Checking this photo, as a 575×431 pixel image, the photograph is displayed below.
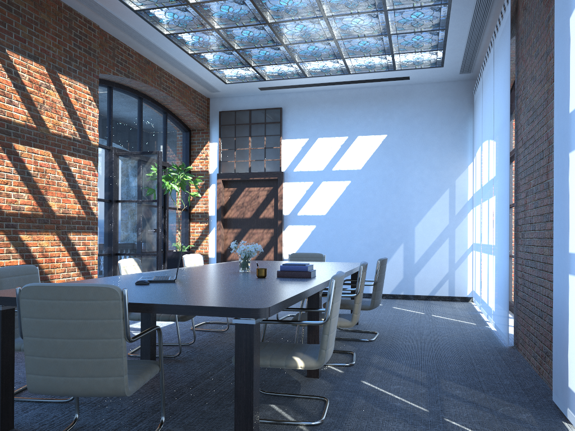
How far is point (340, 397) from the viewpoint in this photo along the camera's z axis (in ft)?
11.8

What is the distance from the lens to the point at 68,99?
20.3 ft

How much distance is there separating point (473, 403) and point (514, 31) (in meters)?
4.26

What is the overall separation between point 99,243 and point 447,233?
19.6 feet

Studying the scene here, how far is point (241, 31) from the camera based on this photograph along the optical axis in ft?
22.7

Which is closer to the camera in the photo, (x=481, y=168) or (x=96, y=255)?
(x=96, y=255)

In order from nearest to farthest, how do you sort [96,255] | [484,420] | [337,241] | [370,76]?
[484,420] → [96,255] → [370,76] → [337,241]

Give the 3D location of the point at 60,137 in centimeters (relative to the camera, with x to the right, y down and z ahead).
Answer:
(-276, -119, 604)

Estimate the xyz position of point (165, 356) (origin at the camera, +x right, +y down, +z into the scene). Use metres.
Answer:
(-1.14, 1.14, 4.68)

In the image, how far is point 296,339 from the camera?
448cm

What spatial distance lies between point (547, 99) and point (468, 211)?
5.17 meters

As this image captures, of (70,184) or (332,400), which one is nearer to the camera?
(332,400)

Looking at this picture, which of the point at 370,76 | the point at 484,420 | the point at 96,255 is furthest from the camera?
the point at 370,76

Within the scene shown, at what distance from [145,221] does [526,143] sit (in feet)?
17.8

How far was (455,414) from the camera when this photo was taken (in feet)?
10.7

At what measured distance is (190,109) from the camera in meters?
9.49

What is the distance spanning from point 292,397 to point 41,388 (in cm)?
172

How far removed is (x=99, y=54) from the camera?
266 inches

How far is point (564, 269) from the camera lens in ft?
10.4

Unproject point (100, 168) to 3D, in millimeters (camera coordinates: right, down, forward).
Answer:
(-2842, -1022, 7551)

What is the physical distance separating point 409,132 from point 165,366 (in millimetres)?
6638

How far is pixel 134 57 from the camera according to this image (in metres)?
7.63

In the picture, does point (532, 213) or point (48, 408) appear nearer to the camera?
point (48, 408)
